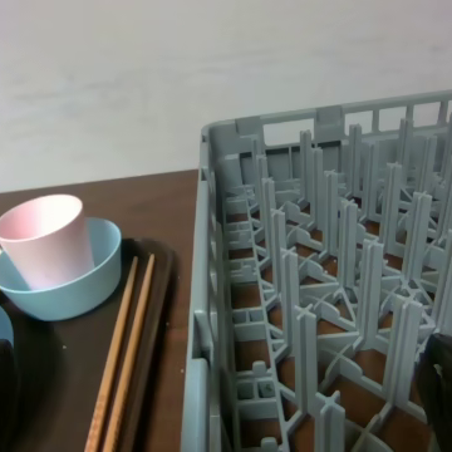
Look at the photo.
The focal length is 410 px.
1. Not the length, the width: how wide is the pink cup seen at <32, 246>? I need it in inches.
2.6
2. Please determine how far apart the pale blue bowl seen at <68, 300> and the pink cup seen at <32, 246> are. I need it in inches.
2.2
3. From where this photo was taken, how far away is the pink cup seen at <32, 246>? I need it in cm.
32.4
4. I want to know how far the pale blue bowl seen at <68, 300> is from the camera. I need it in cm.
34.5
